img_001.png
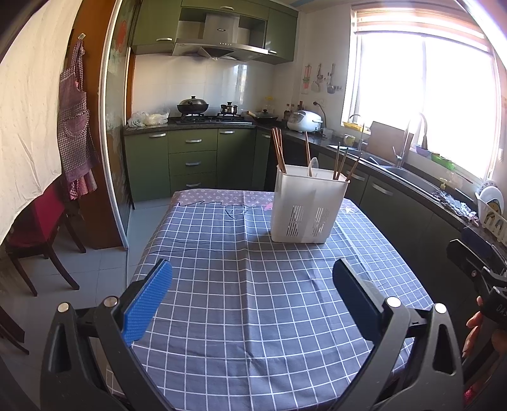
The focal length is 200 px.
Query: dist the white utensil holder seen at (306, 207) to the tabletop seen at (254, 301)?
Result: 20 cm.
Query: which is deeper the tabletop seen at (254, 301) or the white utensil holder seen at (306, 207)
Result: The white utensil holder.
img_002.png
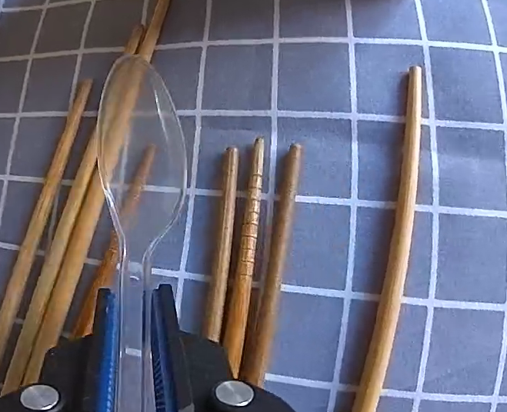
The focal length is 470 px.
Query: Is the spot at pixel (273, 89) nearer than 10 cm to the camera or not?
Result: No.
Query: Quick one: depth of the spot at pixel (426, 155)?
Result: 14 cm.
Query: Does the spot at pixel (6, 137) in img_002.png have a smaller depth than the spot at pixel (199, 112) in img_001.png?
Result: Yes.
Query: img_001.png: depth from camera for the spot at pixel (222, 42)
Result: 132 cm.
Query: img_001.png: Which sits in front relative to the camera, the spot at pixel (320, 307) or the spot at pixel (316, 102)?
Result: The spot at pixel (320, 307).
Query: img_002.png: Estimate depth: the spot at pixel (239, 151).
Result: 15 cm.
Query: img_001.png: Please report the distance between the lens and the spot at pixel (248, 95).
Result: 213 cm.
